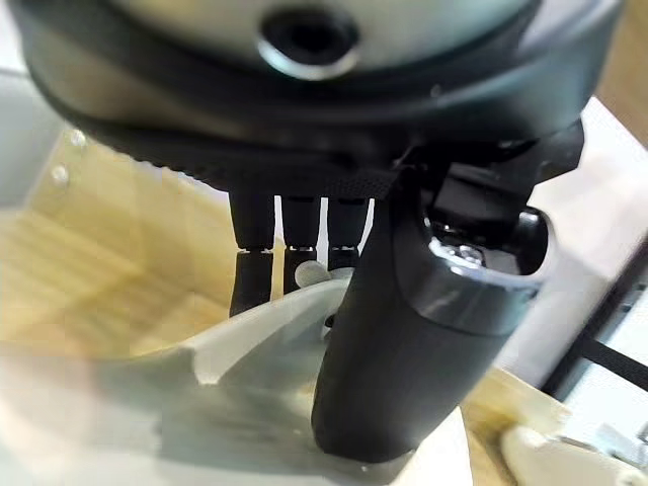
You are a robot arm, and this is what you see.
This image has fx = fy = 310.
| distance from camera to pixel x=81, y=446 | 11 cm. |
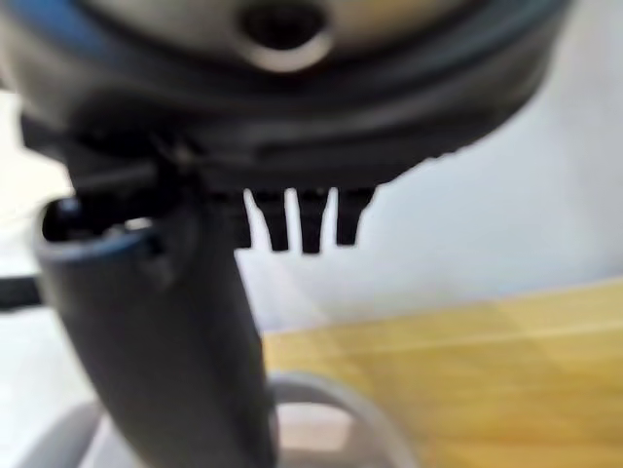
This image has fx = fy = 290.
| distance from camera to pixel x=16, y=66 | 4 cm. |
